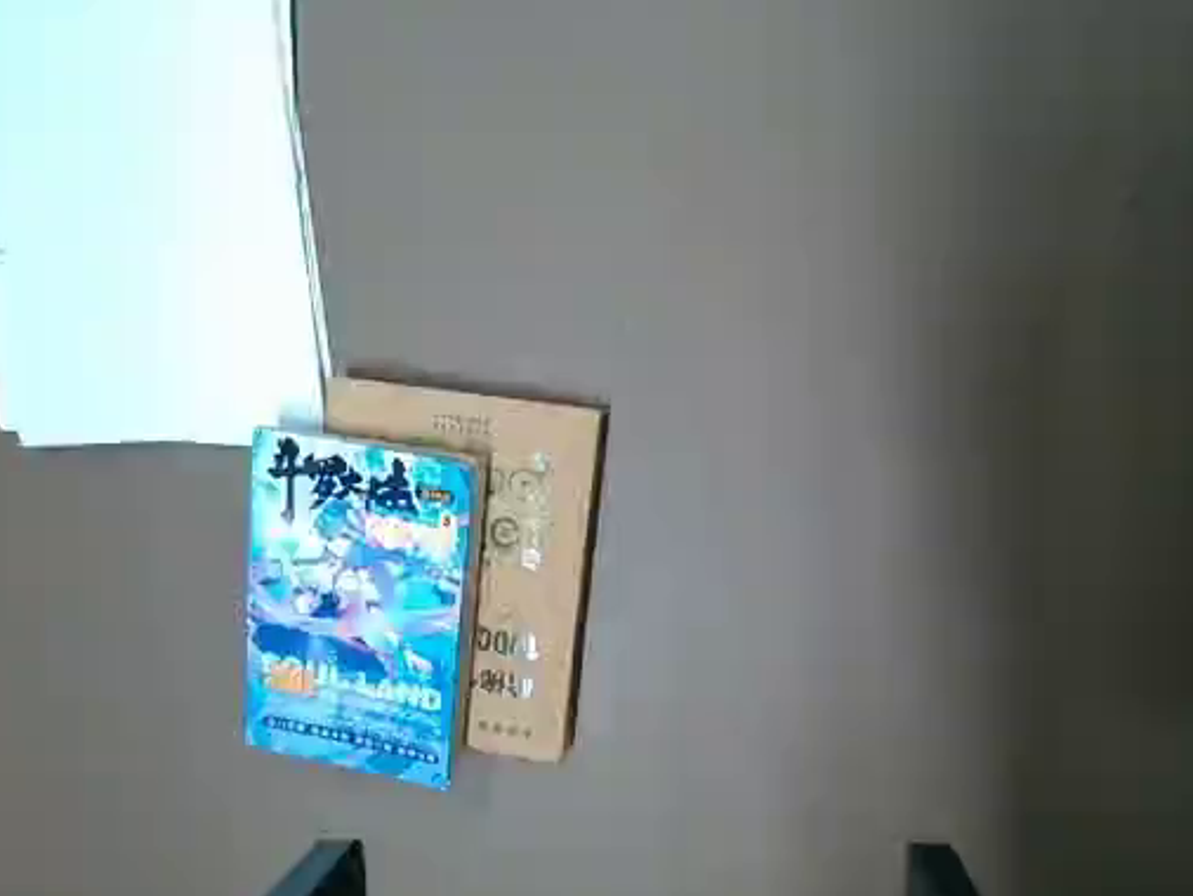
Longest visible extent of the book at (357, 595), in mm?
Around 211mm long.

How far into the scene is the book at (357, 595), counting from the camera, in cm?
It's 56.4cm away.

